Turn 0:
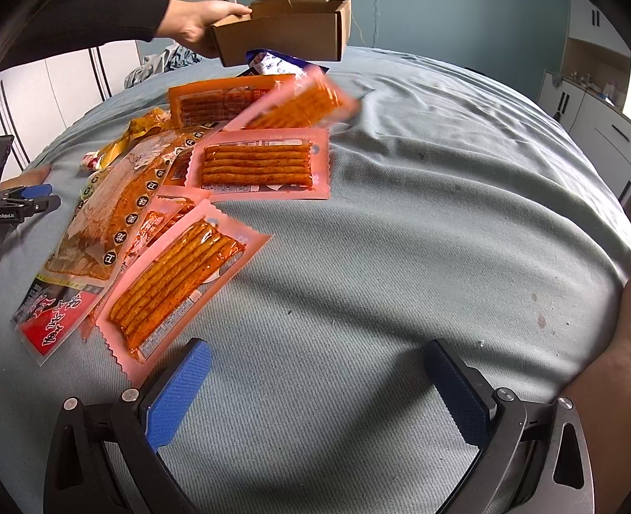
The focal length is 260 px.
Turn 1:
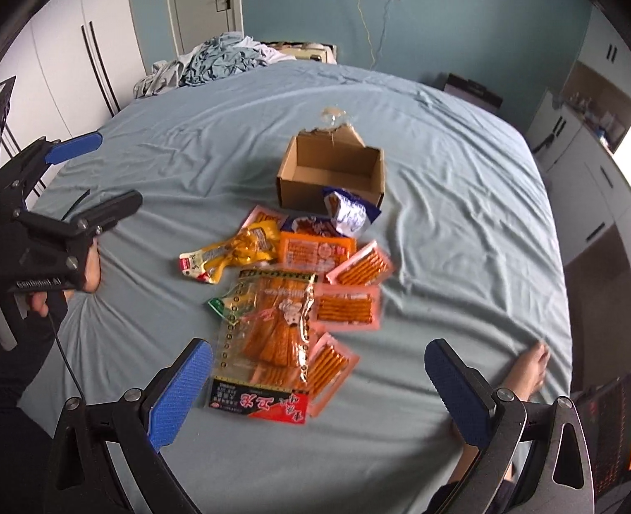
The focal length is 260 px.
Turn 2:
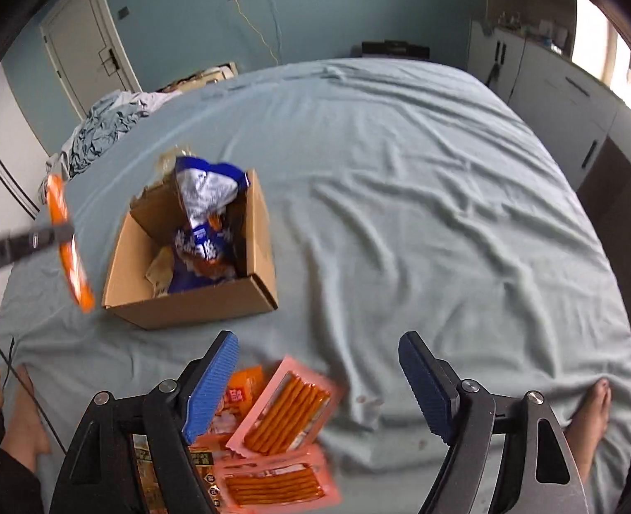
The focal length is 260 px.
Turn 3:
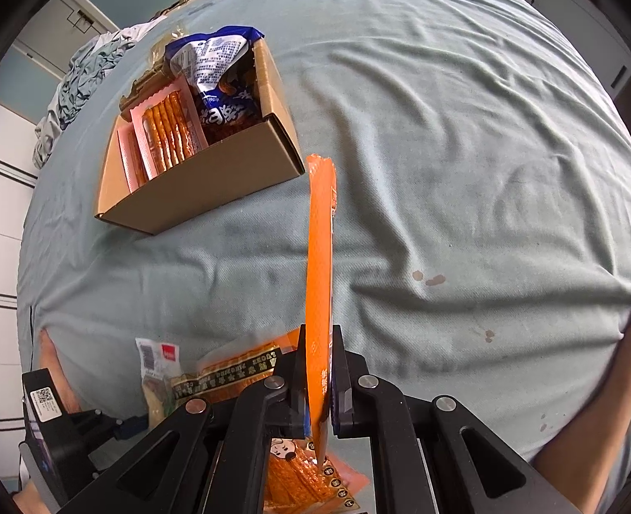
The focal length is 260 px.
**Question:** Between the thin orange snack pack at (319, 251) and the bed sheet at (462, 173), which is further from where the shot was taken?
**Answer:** the bed sheet

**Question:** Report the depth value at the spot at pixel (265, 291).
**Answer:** approx. 21.0 cm

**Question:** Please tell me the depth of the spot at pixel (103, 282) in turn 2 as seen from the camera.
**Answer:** approx. 26.6 cm

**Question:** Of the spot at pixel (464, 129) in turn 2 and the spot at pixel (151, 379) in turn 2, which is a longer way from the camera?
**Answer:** the spot at pixel (464, 129) in turn 2

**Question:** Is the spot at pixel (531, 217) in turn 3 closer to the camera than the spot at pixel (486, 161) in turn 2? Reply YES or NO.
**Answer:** YES

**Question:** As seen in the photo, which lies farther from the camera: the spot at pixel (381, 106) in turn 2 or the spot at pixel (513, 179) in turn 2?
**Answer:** the spot at pixel (381, 106) in turn 2

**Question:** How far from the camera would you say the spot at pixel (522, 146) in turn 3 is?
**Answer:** approx. 17.4 cm

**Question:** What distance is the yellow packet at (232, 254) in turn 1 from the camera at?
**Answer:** approx. 39.2 cm

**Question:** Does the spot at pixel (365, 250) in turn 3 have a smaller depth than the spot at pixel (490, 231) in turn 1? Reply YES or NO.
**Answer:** YES

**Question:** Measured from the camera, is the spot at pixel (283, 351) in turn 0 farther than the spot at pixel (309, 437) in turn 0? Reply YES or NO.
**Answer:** YES

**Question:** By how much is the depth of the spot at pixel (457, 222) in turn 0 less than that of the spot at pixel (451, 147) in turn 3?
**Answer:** 4.5 cm

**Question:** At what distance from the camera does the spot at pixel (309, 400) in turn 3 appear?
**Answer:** approx. 7.2 cm

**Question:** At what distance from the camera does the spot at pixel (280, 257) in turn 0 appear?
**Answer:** approx. 13.8 cm

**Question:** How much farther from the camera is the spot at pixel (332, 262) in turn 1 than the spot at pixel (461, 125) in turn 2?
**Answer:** 12.0 cm

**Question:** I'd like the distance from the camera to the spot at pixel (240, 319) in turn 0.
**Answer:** approx. 11.8 cm

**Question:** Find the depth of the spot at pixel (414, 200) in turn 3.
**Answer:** approx. 19.1 cm

